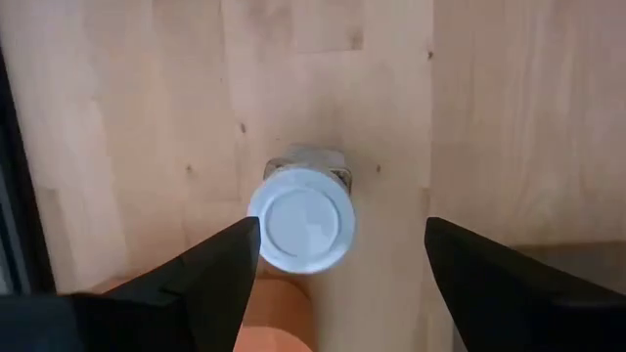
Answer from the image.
> In this picture, how far from the camera is the white-lidded spice jar at (300, 217)?
128mm
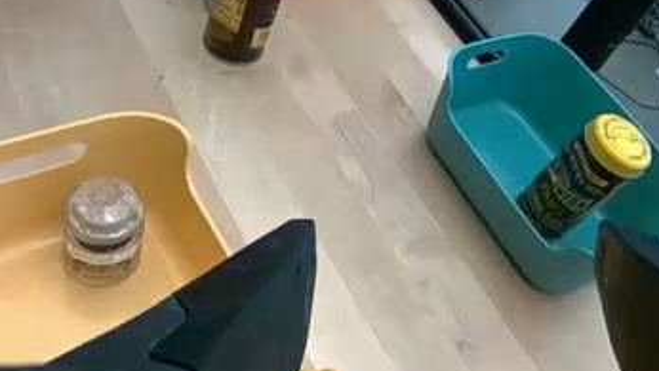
> In this picture, how far from the camera is the spot at pixel (210, 65)?
489mm
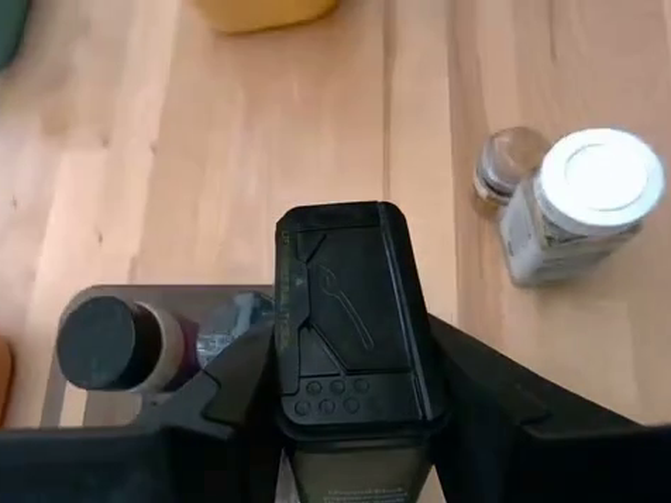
> In this picture, how far from the camera is the black flip lid at (350, 307)?
88mm
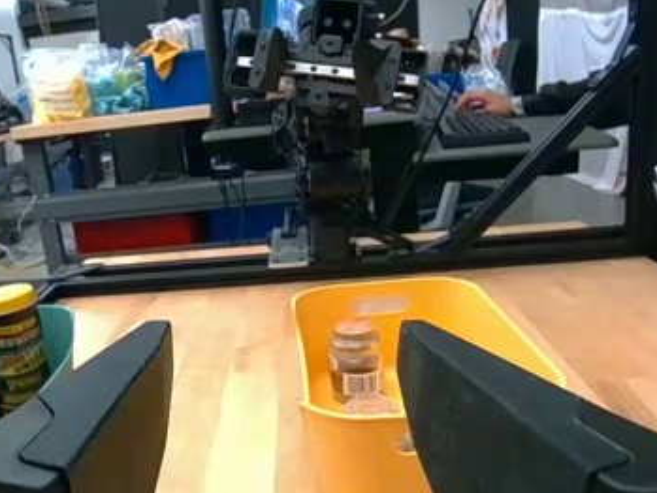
> In this picture, how far from the camera is the spot at pixel (59, 110)?
2266mm
